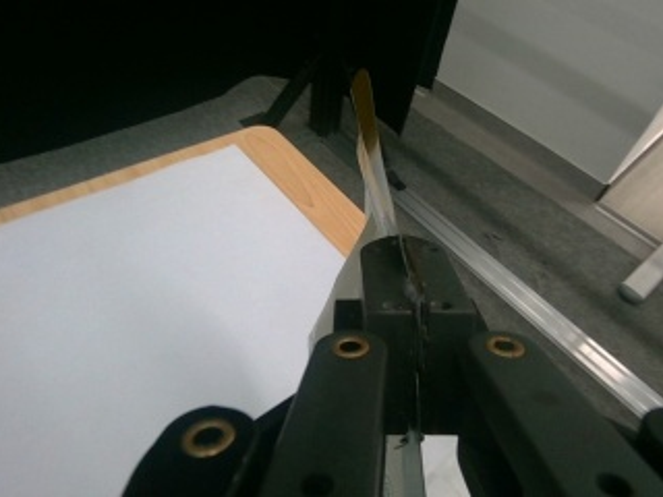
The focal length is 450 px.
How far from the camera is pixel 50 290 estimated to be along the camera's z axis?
1.158ft

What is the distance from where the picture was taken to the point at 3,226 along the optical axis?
0.388m

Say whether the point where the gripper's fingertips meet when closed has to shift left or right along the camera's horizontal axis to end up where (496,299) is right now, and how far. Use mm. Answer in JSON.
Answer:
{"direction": "right", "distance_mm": 444}

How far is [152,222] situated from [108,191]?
0.058 m

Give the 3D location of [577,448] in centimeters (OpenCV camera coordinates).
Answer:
(2.8, 2.3, 4.9)

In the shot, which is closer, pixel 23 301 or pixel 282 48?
pixel 23 301

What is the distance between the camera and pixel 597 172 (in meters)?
1.509

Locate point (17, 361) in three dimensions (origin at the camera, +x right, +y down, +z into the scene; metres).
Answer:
(-0.212, 0.076, 0.316)

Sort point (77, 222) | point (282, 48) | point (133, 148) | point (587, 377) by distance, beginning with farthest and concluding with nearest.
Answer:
point (282, 48) → point (133, 148) → point (587, 377) → point (77, 222)

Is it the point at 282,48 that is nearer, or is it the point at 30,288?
the point at 30,288

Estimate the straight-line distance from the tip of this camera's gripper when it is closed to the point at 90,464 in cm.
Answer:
26.4

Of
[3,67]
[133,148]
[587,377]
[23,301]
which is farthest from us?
[133,148]

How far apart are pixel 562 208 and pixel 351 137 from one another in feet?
2.579

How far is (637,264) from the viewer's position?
135.7 centimetres

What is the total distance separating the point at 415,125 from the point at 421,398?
175.0cm

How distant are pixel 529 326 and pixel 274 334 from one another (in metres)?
1.022

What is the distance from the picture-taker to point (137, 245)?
0.388 meters

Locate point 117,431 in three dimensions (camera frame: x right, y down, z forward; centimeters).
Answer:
(-13.5, 11.6, 29.3)

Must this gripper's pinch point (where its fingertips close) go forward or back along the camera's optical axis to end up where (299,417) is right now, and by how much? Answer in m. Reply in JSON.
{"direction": "back", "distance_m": 0.055}

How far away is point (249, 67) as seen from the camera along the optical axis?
161.9 centimetres

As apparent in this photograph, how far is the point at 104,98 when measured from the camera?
54.56 inches

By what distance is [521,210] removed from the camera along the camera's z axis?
1471 millimetres

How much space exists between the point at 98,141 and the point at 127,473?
4.636 feet

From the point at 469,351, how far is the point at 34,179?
5.104 feet

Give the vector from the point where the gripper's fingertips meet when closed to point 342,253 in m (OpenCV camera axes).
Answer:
(-0.004, -0.002, 0.315)

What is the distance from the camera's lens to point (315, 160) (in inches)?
61.90

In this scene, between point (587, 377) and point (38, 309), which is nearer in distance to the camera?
point (38, 309)
